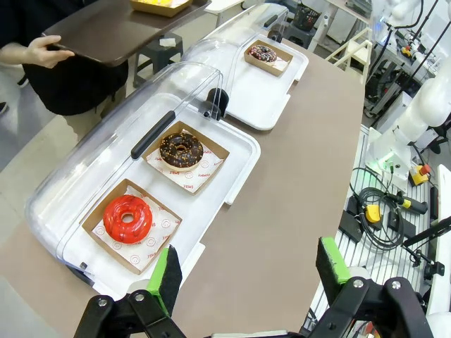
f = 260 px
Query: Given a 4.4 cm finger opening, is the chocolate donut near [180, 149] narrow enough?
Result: No
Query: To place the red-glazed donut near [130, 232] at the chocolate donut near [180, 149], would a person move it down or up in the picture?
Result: Up
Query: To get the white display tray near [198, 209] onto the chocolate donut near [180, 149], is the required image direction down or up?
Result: Up
